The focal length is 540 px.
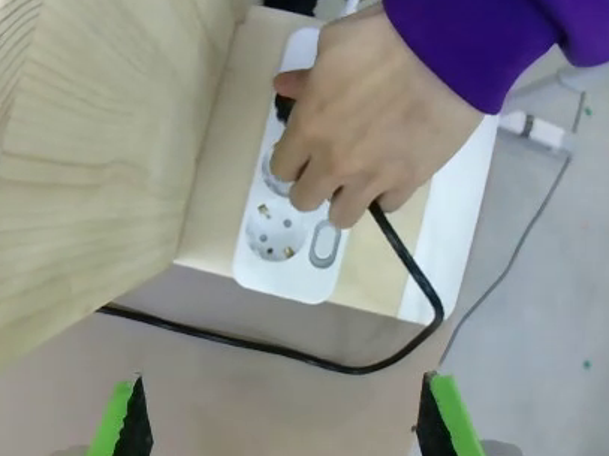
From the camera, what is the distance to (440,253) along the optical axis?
1.282ft

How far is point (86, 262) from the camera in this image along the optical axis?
19.1cm

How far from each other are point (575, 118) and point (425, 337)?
4.141 feet

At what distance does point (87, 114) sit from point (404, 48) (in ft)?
0.488

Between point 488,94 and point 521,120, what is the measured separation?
4.073ft

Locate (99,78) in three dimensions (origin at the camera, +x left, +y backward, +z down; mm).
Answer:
(63, -156, -47)

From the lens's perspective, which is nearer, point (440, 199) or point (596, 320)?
point (440, 199)

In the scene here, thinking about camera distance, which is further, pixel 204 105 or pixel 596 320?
pixel 596 320

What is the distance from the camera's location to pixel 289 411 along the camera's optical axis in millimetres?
443

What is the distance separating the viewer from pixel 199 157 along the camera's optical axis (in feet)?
1.226

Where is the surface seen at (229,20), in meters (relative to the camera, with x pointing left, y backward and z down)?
(0.049, -0.344, -0.140)

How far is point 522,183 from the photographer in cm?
139.4

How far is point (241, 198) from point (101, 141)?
0.686 feet

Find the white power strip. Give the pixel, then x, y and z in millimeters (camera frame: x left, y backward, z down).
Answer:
(292,228), at (8, -346, 0)

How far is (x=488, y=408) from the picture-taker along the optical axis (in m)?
1.410

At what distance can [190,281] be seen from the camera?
43.3 cm

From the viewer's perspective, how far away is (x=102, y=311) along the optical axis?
0.433m

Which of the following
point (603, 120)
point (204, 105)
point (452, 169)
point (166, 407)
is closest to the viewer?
point (204, 105)
